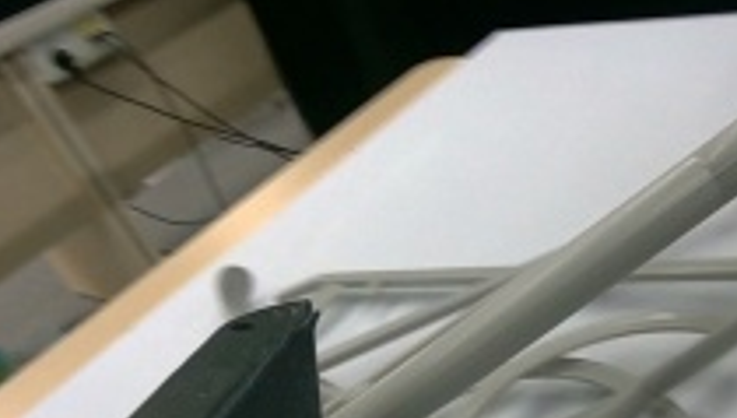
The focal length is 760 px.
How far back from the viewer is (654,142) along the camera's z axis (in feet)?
1.35

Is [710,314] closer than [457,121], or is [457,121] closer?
[710,314]

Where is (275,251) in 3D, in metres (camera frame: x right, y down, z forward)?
(-0.053, 0.026, 0.478)

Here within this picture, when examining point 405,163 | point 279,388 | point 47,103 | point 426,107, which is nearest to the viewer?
point 279,388

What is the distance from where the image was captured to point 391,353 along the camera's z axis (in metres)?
0.35

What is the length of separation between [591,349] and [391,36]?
125.7cm

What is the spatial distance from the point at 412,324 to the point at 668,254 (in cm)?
12.0

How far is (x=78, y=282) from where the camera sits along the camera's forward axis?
218.2cm

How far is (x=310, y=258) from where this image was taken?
1.493 ft

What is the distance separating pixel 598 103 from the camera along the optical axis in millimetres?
480

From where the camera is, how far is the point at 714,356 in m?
0.25

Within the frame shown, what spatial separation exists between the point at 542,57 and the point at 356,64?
1021mm

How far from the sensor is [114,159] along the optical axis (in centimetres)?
173.4

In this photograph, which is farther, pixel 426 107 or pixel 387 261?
pixel 426 107

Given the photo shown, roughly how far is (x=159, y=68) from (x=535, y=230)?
4.972ft

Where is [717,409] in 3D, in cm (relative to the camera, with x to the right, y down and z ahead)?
(12.0, 6.9, 24.2)

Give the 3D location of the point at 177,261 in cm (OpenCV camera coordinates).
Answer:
(-13.0, 3.9, 56.8)

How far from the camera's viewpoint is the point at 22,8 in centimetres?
159.7

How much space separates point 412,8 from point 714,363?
1.26 meters

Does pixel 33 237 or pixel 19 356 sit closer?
pixel 33 237

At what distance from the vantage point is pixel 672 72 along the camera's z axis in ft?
1.57

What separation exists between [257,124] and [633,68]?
4.950 feet

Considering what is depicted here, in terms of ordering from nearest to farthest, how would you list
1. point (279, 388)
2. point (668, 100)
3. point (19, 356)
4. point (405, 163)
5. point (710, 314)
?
point (279, 388) < point (710, 314) < point (668, 100) < point (405, 163) < point (19, 356)
